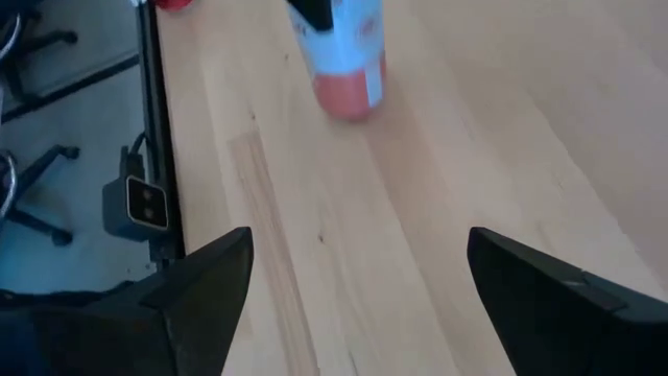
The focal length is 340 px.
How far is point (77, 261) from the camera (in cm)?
130.9
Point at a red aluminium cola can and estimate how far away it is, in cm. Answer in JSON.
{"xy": [337, 25], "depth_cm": 22.8}
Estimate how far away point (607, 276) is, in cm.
22.8
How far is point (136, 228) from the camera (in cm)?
27.7
